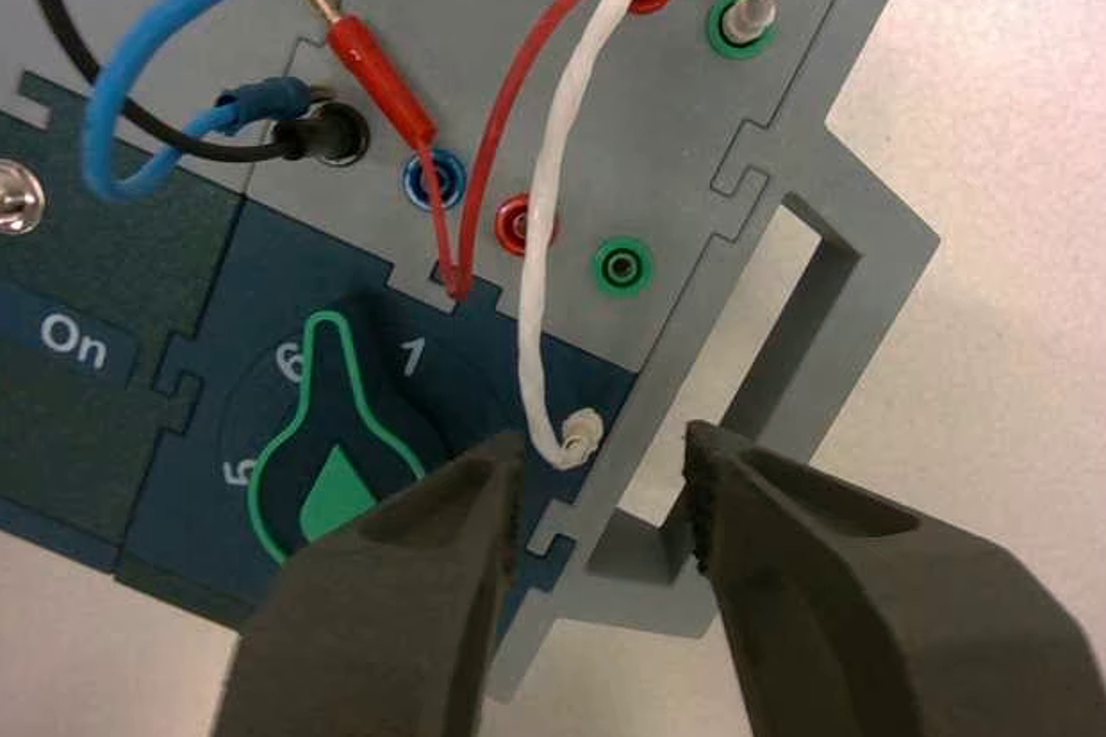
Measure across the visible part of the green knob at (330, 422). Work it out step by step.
Real size ≈ 3.7 cm
Opposite edges: (248, 486), (383, 383)
Size in pixels = √((383 − 248)² + (486 − 383)²) = 170 px
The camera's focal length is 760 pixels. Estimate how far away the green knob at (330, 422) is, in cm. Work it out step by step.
Distance from the camera = focal length × real size ÷ size in pixels = 760 × 3.7 ÷ 170 = 16.5 cm
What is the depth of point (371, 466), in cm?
16.4
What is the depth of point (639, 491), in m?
0.280
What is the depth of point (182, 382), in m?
0.182
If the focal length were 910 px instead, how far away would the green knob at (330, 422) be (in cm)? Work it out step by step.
Distance from the camera = focal length × real size ÷ size in pixels = 910 × 3.7 ÷ 170 = 19.8 cm
